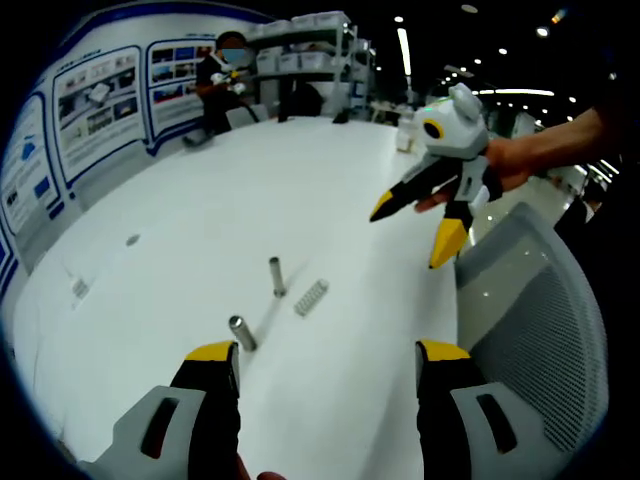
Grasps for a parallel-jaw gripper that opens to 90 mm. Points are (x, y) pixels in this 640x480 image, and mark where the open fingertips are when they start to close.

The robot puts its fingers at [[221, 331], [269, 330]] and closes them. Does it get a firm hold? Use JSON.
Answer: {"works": true}

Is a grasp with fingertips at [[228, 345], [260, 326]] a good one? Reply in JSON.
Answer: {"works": true}

